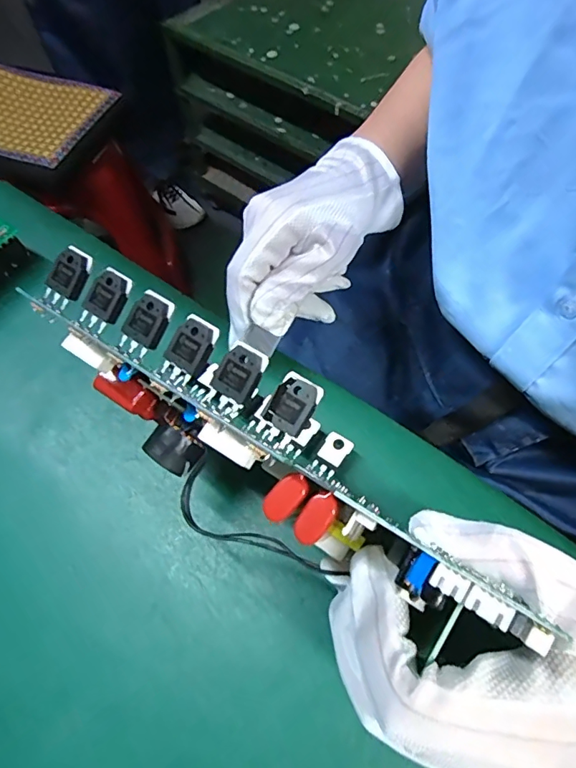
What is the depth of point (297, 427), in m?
0.17
